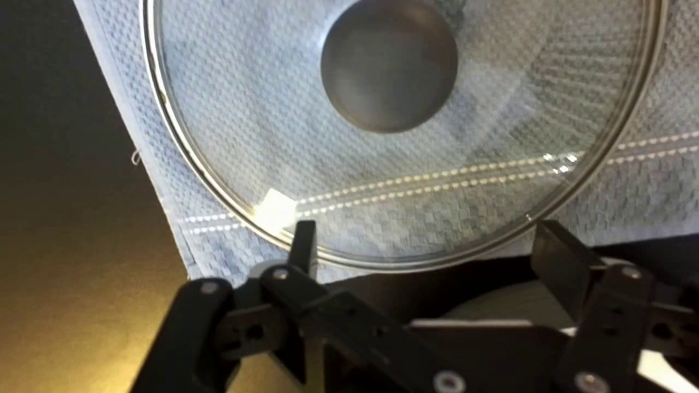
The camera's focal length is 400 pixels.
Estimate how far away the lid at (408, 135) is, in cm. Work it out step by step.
Physical size ≈ 25.6 cm
Opposite edges: (173, 135), (618, 135)
Apparent size = 618 − 173 = 445 px
Depth = focal length × physical size ÷ apparent size = 400 × 25.6 ÷ 445 = 23.0 cm
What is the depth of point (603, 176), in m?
0.238
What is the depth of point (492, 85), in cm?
22.2
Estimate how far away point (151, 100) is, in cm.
24.0
